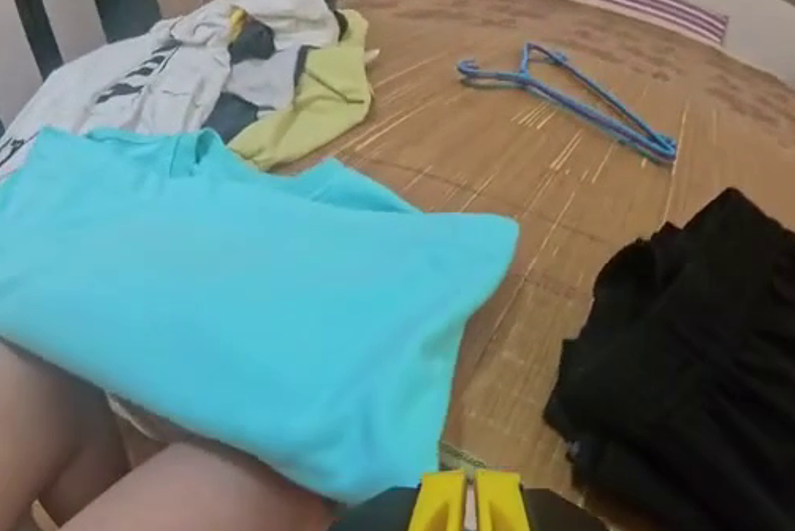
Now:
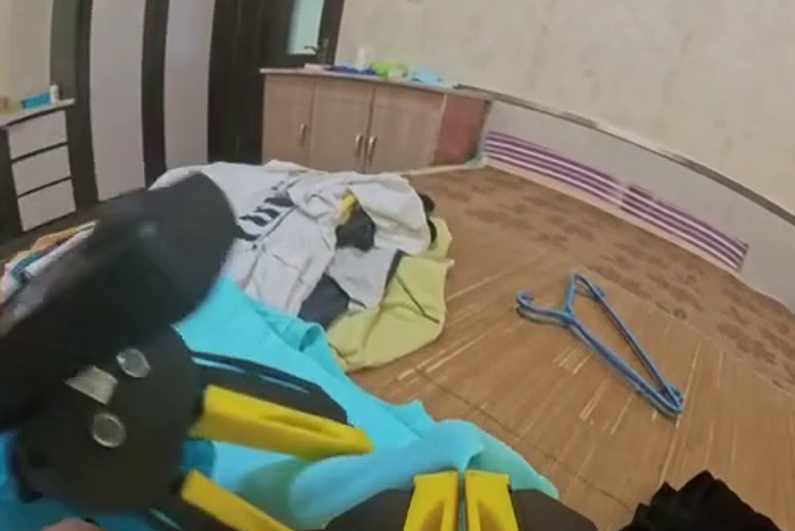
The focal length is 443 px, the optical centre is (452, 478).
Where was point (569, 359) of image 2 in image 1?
[530, 116]
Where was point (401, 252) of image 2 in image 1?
[307, 47]
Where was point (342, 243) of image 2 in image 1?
[238, 57]
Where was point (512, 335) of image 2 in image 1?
[457, 102]
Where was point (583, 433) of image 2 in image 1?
[557, 182]
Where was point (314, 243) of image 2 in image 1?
[205, 66]
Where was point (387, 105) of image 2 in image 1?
out of view
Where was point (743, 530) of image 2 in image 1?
[773, 248]
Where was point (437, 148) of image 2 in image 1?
out of view
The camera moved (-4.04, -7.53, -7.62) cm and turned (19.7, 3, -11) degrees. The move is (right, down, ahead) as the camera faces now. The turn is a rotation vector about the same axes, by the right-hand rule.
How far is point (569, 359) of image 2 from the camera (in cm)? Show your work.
Same point in image 1: (530, 116)
Lens distortion: too large to triangulate
Depth by eye ~ 68.2 cm
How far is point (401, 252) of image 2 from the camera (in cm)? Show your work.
Same point in image 1: (307, 47)
Lens distortion: too large to triangulate
Depth by eye ~ 64.1 cm
